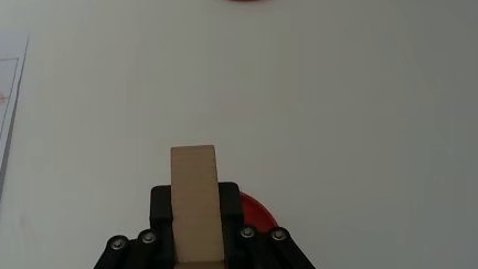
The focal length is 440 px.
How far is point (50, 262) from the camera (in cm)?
20.9
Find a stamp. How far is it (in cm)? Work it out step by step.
Location: (195, 209)
Edges: (172, 215), (219, 213)
Size in pixels = sqrt((219 - 172)^2 + (215 - 213)^2) = 47 px
True size: about 1.7 cm
Depth = focal length * true size / size in pixels = 440 * 1.7 / 47 = 15.9 cm
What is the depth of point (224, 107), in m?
0.250
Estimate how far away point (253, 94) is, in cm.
25.3
